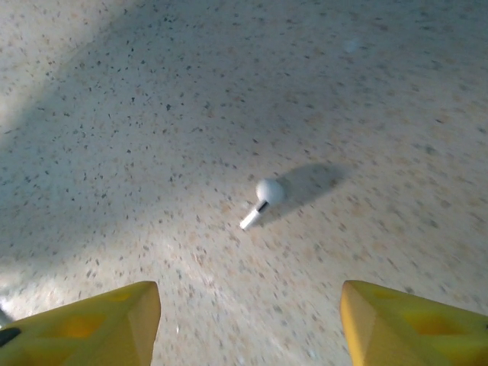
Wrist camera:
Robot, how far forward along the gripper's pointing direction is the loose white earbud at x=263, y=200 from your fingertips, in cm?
7.5 cm
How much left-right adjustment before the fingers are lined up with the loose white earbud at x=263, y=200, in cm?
right by 0.8 cm
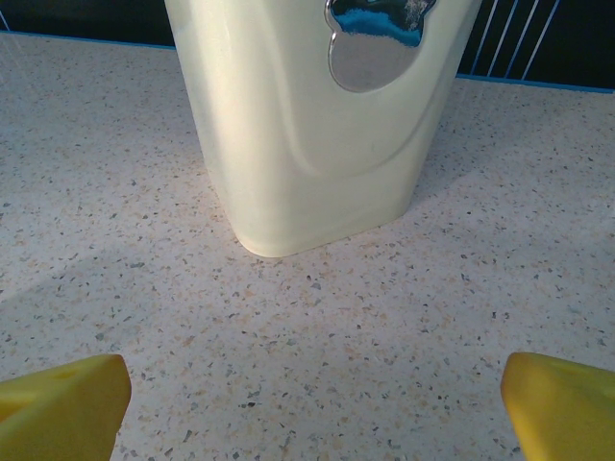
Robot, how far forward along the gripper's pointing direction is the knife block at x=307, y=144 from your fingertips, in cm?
9.5 cm
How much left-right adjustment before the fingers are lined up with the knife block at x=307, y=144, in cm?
left by 0.2 cm
